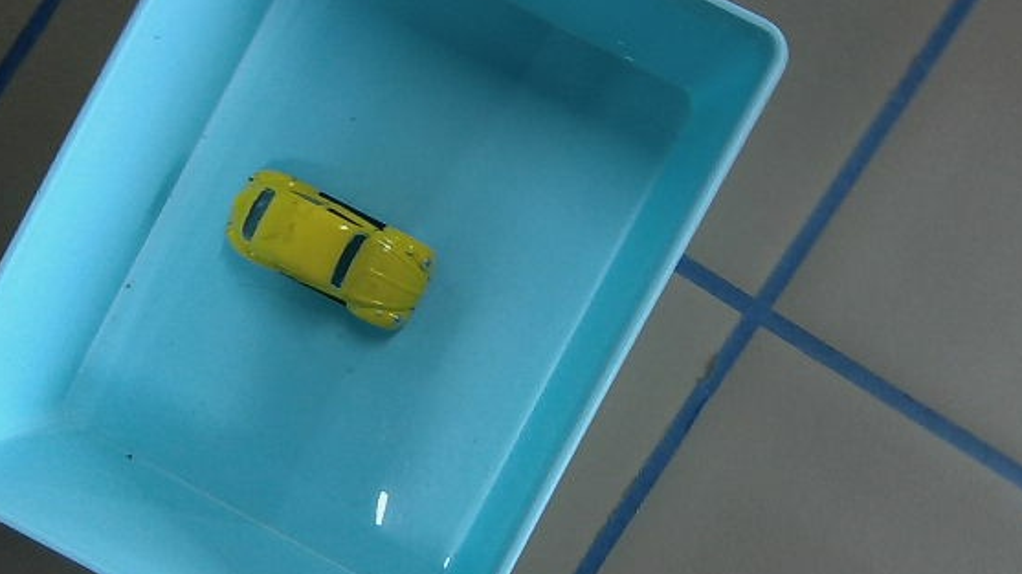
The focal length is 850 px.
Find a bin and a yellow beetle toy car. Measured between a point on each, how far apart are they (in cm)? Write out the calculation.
Bin: pixel (606, 264), depth ≈ 43.4 cm
Yellow beetle toy car: pixel (331, 252), depth ≈ 41.1 cm
Offset in the image plane ≈ 13.8 cm
Depth offset = 43.4 - 41.1 = 2.3 cm
Distance = √(offset in the image plane² + depth offset²) = √(13.8² + 2.3²) = 14.0 cm
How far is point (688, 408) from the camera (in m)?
0.434
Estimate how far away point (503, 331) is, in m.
0.437
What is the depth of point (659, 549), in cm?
43.5
